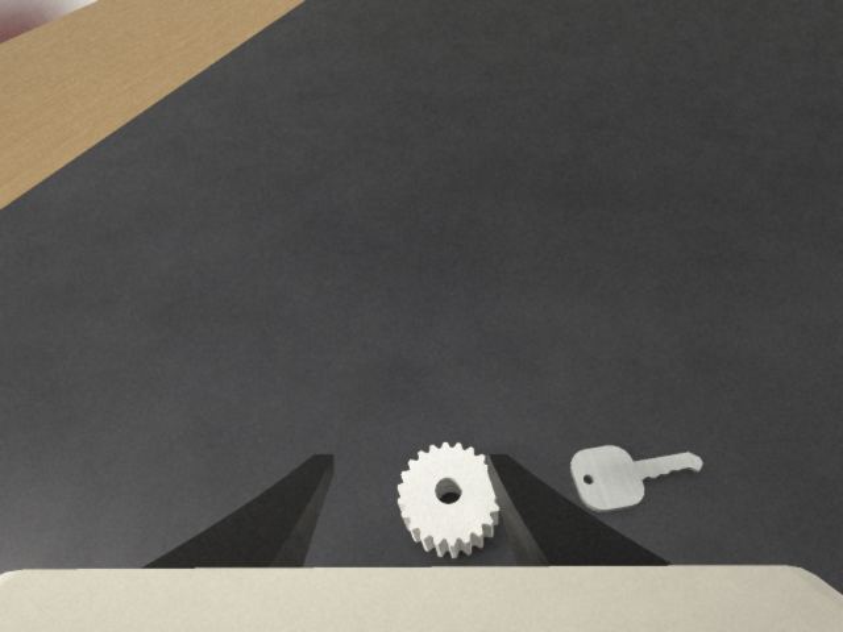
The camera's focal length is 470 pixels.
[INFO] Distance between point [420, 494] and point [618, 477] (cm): 7.9 cm
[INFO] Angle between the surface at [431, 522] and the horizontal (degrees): 0 degrees
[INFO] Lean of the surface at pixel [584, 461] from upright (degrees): 90 degrees
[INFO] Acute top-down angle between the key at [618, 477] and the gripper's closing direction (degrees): 7 degrees
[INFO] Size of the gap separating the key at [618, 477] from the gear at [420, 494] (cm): 3.1 cm
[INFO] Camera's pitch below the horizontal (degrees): 48 degrees
